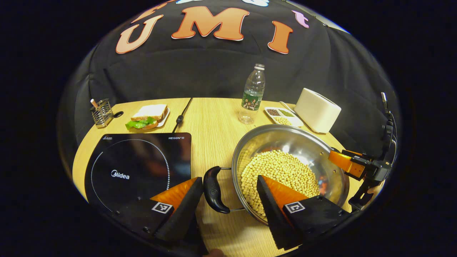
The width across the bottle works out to 6.2 cm.
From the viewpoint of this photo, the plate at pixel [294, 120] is 44.4 cm away.
